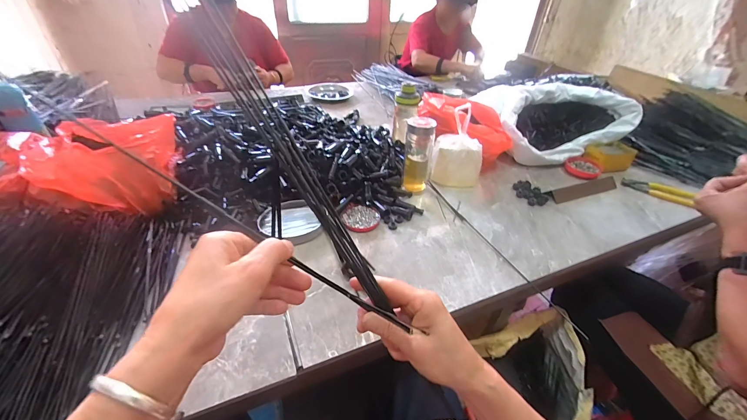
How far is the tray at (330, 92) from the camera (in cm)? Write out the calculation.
Opposite edges: (306, 92), (353, 92)
True span: about 19.4 cm
Span in the image = 353 - 306 = 47 px
Focal length: about 310 px
Depth = focal length * true span / span in the image = 310 * 19.4 / 47 = 128.0 cm
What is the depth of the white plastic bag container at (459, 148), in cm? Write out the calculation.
Opposite edges: (467, 102), (460, 187)
True span: about 21.7 cm
Span in the image = sqrt((467 - 460)^2 + (187 - 102)^2) = 85 px
Depth = focal length * true span / span in the image = 310 * 21.7 / 85 = 79.1 cm
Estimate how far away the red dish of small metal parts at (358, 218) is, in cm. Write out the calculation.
Opposite edges: (341, 218), (380, 218)
True span: about 8.5 cm
Span in the image = 380 - 341 = 39 px
Depth = focal length * true span / span in the image = 310 * 8.5 / 39 = 67.6 cm
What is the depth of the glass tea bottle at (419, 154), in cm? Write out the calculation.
Opposite edges: (421, 116), (417, 193)
True span: about 18.2 cm
Span in the image = sqrt((421 - 417)^2 + (193 - 116)^2) = 77 px
Depth = focal length * true span / span in the image = 310 * 18.2 / 77 = 73.3 cm
